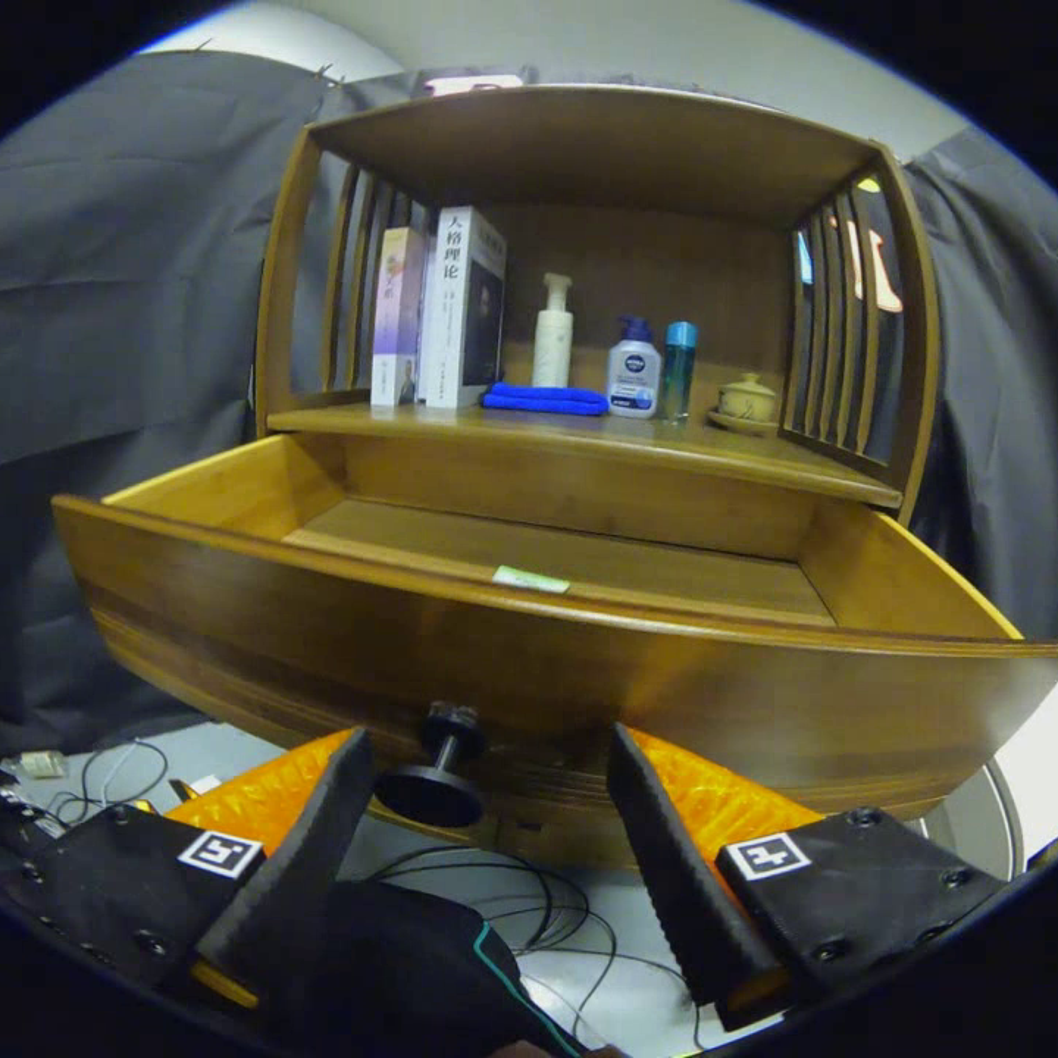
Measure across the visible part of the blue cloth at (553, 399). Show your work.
True span ≈ 13.2 cm
Endpoints: (485, 393), (606, 404)
Span in the image = sqrt((606 - 485)^2 + (404 - 393)^2) = 121 px
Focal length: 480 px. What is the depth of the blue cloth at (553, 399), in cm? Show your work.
Distance from the camera = focal length * true span / span in the image = 480 * 13.2 / 121 = 52.4 cm
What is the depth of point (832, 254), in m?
0.334
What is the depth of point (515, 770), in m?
0.161
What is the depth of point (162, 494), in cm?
26.6
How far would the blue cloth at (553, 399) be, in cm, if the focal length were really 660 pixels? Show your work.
Distance from the camera = focal length * true span / span in the image = 660 * 13.2 / 121 = 72.0 cm
